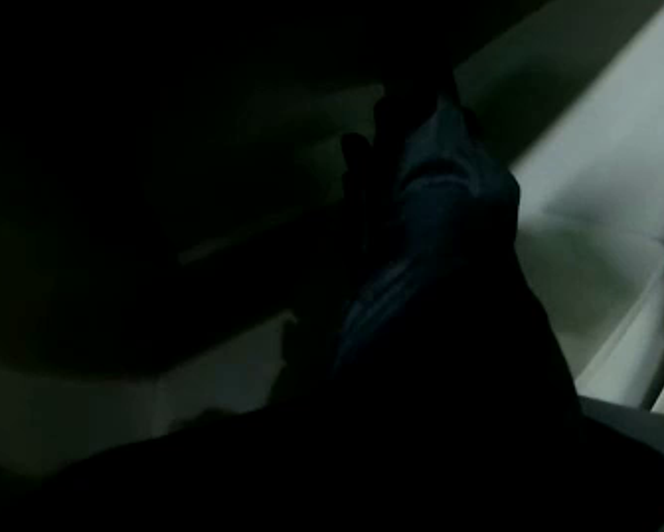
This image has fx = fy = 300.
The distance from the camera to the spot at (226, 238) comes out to 37.3 cm.
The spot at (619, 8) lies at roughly 7.3 cm from the camera.
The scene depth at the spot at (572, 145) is 14.8 cm.
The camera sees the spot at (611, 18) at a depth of 8.1 cm.
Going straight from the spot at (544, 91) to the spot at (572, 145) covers 4.4 cm.
